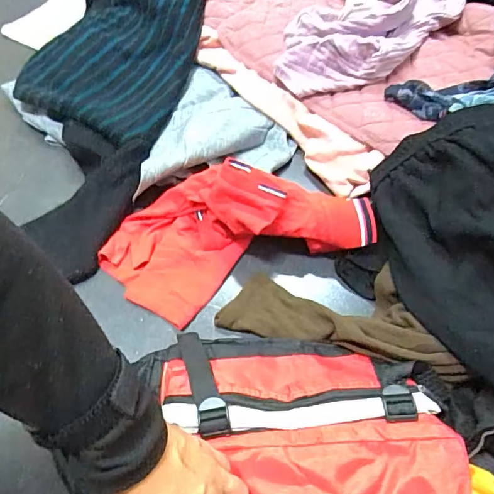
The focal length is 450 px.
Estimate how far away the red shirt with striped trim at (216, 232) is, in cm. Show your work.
Opposite edges: (135, 304), (366, 197)
True span ≈ 34.0 cm
Span in pixels = sqrt((366 - 135)^2 + (304 - 197)^2) = 255 px
Depth = focal length * true span / span in pixels = 450 * 34.0 / 255 = 60.0 cm
